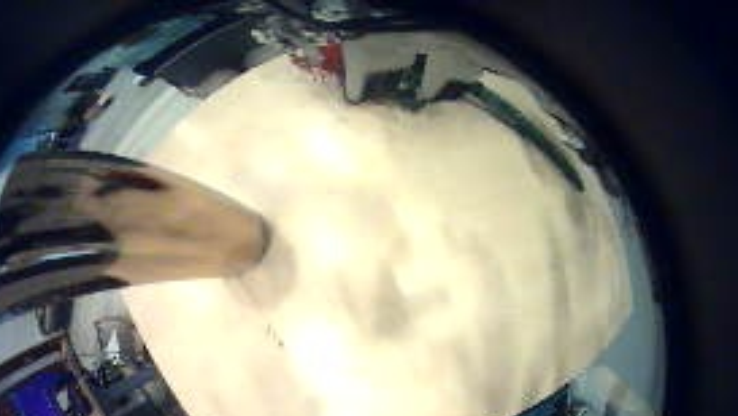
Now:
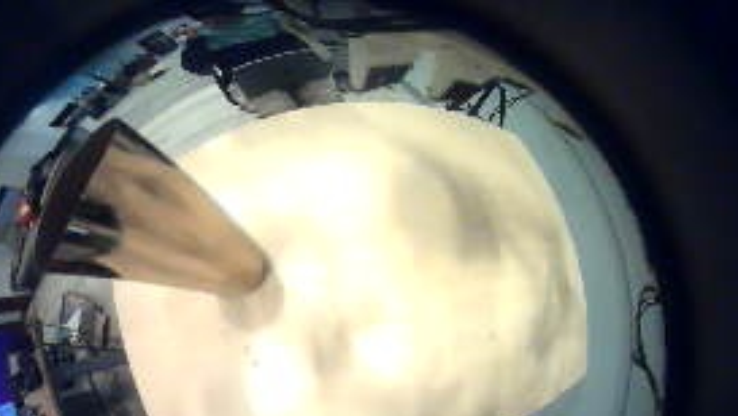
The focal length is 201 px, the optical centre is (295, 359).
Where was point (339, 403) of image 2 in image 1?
[387, 371]
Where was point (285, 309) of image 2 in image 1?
[301, 273]
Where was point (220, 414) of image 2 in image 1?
[258, 403]
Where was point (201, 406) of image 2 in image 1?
[238, 398]
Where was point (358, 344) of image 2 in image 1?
[397, 295]
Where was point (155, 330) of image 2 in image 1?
[175, 331]
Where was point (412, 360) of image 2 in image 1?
[467, 304]
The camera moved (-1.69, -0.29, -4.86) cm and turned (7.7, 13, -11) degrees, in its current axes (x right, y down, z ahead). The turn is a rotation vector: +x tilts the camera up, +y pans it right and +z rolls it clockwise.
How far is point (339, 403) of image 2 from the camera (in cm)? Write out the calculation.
Same point in image 1: (387, 371)
Lens distortion: small
Without the rotation = (387, 371) rotated by (-7.7, -13, 11) degrees = (332, 409)
Shift in x = 332 - 339 = -7 px, too small to triangulate
Depth by eye ~ 32.7 cm
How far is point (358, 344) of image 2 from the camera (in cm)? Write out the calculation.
Same point in image 1: (397, 295)
Lens distortion: too large to triangulate
Depth by eye ~ 30.6 cm
